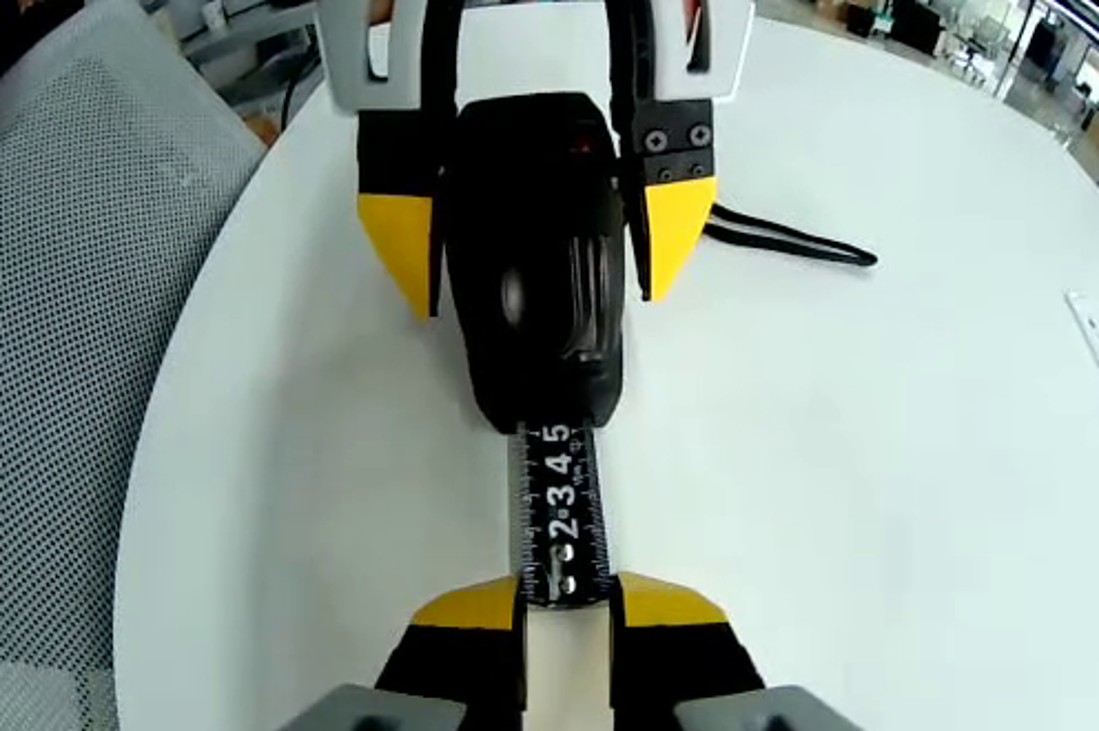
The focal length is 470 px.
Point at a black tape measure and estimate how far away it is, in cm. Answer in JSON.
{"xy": [568, 574], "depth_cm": 11.5}
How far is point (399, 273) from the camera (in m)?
0.129
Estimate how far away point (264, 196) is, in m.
0.224
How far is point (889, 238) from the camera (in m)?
0.210
